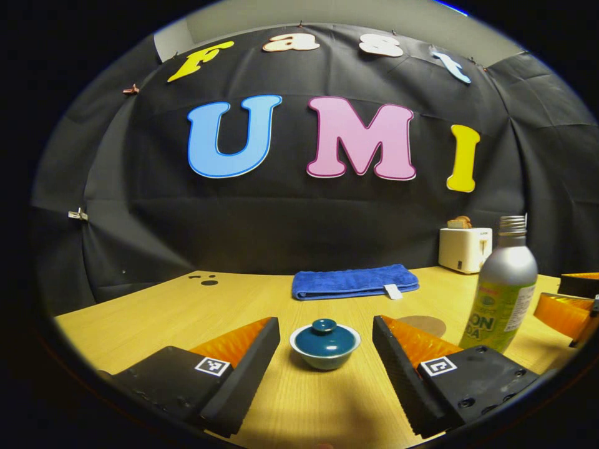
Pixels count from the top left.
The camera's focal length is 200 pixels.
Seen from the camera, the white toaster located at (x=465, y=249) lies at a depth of 46.6 cm.
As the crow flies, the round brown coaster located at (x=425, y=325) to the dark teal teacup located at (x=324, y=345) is 18.6 cm.
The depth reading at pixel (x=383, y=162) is 57.2 cm.
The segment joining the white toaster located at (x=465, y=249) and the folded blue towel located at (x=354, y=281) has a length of 38.6 cm.
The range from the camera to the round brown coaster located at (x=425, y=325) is 23.2 cm.
